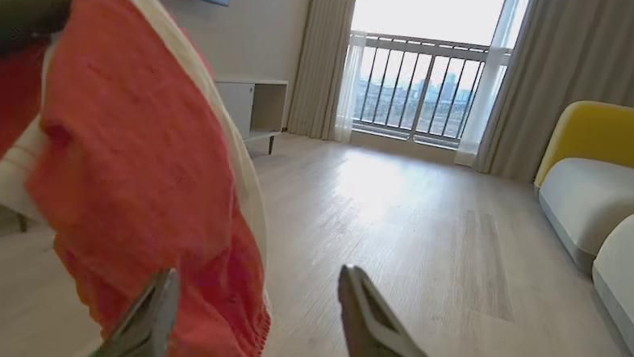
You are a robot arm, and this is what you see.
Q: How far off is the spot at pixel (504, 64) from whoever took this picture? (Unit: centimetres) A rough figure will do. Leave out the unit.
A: 343
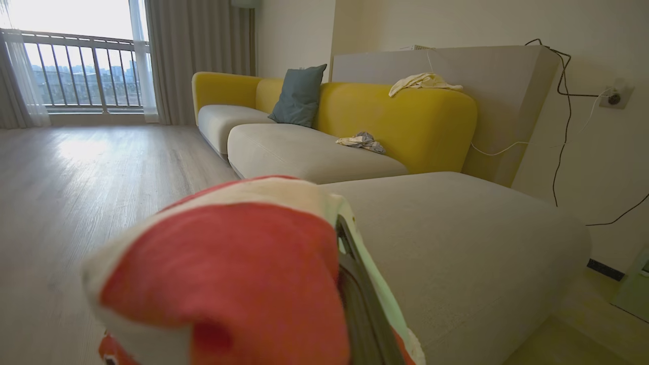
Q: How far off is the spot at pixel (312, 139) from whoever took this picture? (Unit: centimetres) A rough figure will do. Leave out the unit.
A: 128
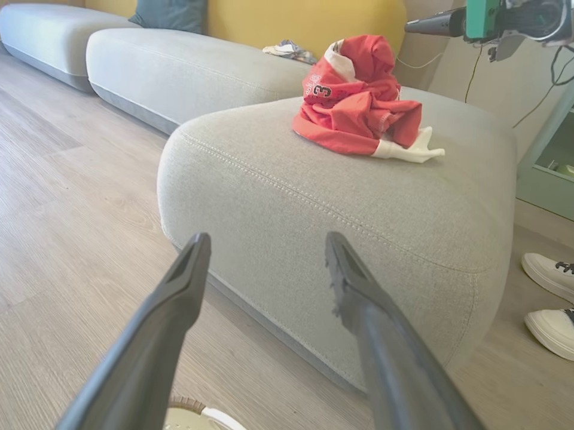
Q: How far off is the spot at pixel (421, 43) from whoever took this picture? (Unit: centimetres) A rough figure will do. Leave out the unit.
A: 131
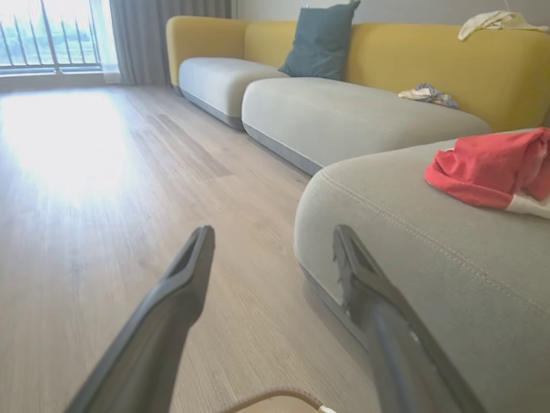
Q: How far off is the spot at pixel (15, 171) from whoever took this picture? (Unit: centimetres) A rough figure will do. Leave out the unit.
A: 130
